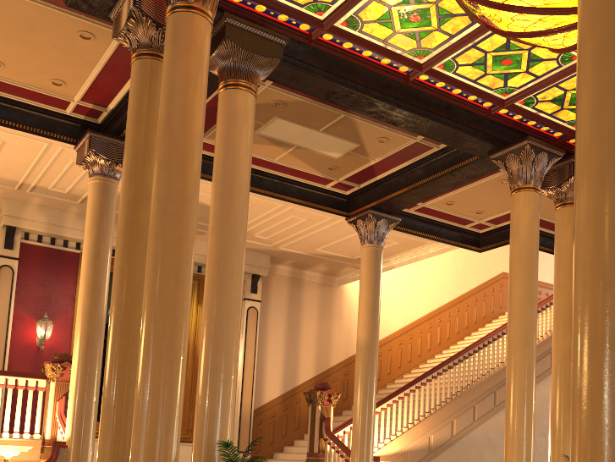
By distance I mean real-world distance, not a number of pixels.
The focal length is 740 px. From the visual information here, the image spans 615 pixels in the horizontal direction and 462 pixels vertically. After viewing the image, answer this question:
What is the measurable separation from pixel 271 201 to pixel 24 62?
495cm

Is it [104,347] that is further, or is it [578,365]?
[104,347]

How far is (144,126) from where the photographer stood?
6.62 metres

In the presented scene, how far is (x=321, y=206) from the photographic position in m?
11.9

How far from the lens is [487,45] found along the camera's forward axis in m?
7.86

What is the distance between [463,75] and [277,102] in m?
2.26

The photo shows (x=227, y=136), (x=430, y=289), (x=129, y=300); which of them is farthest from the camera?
(x=430, y=289)

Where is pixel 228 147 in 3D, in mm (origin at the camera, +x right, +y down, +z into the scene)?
(-720, -731, 7031)

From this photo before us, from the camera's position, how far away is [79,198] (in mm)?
13285

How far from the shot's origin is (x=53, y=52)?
338 inches

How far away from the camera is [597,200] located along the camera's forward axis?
2.17 metres

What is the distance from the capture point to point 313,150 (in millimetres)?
10531

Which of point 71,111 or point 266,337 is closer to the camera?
point 71,111

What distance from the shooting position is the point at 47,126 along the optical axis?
9909 millimetres

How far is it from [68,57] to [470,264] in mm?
13626

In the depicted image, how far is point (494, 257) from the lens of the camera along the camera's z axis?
809 inches

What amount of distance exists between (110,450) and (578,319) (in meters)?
4.60

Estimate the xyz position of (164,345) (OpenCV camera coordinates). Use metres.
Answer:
(-1.03, 0.83, 5.34)

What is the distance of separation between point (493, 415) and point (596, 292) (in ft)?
42.3

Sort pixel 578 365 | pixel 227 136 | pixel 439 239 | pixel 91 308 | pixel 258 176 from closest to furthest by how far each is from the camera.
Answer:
1. pixel 578 365
2. pixel 227 136
3. pixel 91 308
4. pixel 258 176
5. pixel 439 239

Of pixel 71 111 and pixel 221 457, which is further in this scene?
pixel 71 111

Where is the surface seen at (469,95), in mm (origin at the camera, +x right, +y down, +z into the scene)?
(1845, -1518, 8823)

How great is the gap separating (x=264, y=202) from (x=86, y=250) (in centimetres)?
414
